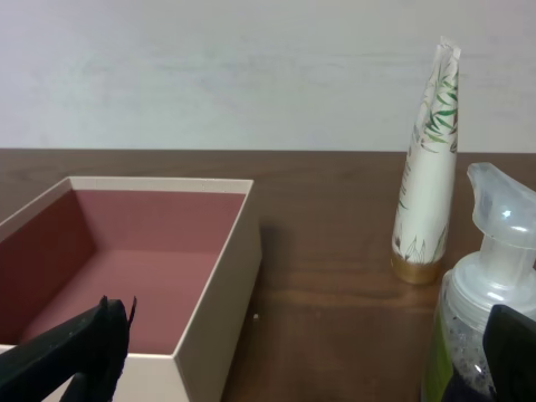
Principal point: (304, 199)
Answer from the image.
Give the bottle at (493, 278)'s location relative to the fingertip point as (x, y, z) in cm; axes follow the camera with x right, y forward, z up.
8.4, 6.6, 0.0
